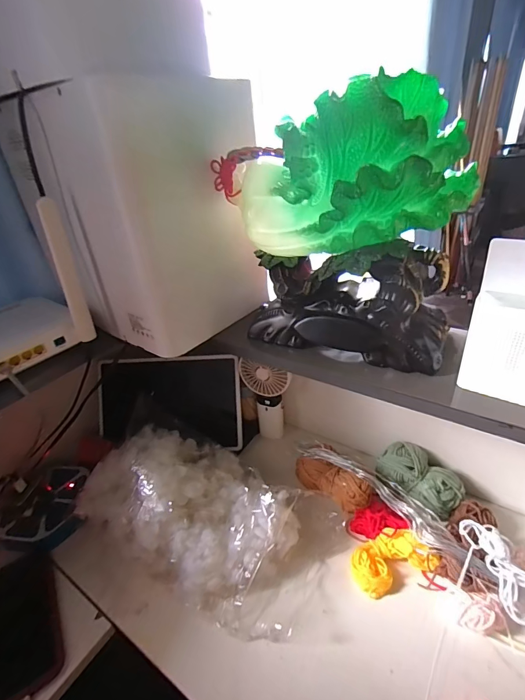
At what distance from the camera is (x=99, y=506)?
0.480 m

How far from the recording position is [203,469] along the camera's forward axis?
0.485 metres

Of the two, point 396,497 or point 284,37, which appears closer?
point 396,497

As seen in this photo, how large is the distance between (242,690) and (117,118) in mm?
561

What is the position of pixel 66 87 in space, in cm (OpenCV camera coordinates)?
(-17.1, -22.8, 31.3)

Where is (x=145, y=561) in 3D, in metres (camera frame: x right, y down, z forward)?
(-0.141, 0.254, 0.431)

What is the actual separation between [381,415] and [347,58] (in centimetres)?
111.3

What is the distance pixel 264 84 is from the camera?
102.7 cm

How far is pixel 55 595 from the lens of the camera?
0.470 metres

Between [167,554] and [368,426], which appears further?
[368,426]

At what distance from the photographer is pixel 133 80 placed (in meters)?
0.308

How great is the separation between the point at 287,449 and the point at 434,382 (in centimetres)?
32.4

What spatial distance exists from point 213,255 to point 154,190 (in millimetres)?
102

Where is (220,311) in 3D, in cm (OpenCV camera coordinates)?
(-5.5, -5.1, 47.3)

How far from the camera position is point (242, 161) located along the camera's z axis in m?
0.379

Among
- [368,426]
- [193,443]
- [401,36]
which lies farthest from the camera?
[401,36]

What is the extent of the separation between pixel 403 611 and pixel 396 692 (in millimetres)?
74

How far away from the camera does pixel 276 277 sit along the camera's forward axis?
1.357 ft

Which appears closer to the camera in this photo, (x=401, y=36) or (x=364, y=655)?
(x=364, y=655)

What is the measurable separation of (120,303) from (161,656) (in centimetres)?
41.4

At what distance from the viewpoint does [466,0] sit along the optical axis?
1.570 metres

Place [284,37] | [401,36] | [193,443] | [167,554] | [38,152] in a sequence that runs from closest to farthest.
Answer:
[38,152] < [167,554] < [193,443] < [284,37] < [401,36]

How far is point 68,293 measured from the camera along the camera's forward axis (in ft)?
1.399
